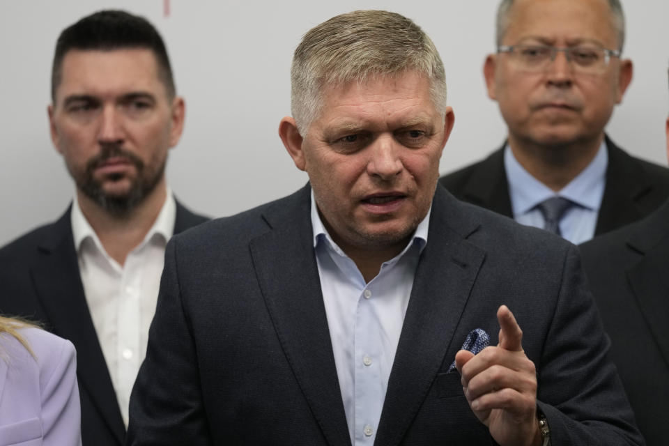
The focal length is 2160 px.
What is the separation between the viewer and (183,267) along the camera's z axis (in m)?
5.48

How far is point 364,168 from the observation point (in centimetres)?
518

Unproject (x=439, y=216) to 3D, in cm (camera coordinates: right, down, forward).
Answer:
(27, -2, 554)

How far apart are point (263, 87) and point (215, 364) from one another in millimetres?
3617

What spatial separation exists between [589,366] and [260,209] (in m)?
1.12

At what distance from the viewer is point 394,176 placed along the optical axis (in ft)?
16.8

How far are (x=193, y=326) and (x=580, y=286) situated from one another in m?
0.96

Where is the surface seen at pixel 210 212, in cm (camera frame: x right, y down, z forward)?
(-52, -4, 898)

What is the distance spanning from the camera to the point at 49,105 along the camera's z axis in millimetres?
8039

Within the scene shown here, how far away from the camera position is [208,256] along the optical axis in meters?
5.51

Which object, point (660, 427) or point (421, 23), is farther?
point (421, 23)

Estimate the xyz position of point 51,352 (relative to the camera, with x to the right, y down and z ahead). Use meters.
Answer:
(-0.66, 0.30, 5.00)

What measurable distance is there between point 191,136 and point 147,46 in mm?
1050

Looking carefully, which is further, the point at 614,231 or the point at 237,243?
the point at 614,231

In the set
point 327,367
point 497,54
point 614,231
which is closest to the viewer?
point 327,367

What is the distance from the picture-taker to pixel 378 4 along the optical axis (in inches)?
343

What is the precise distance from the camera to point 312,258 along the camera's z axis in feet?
17.8

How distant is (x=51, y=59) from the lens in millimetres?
8852

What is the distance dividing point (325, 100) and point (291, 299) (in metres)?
0.50

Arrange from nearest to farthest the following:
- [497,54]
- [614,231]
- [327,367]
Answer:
[327,367] → [614,231] → [497,54]

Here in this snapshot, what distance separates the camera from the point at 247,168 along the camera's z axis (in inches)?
349

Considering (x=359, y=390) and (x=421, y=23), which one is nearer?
(x=359, y=390)

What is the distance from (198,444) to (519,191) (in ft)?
9.42
